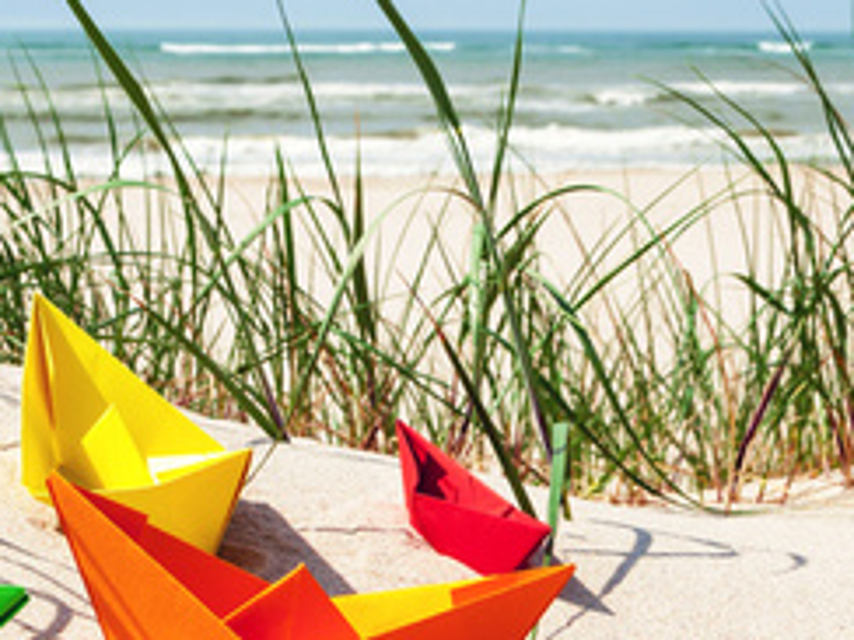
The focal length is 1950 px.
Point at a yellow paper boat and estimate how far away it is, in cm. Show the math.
Pixel: (120, 435)
Edges: (26, 358), (225, 522)
Apparent size = √((225 - 26)² + (522 - 358)²) = 258 px
True size ≈ 12.6 cm
Depth = focal length · true size / apparent size = 1950 · 12.6 / 258 = 95.2 cm
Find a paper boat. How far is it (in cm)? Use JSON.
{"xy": [295, 627], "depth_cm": 77.4}
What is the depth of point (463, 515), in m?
0.938
